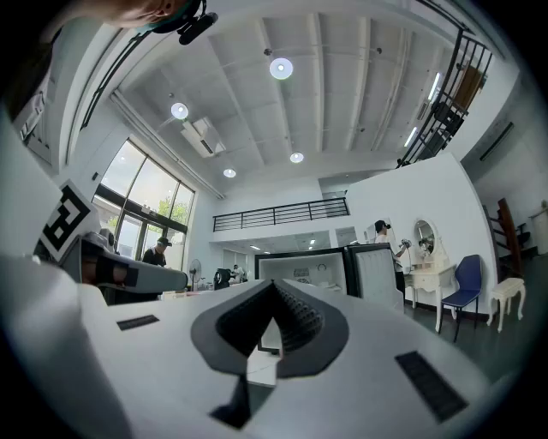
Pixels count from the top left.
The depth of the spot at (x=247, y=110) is 3.30 m.
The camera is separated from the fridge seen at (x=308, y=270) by 0.70 m.
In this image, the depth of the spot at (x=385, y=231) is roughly 1.64 m.
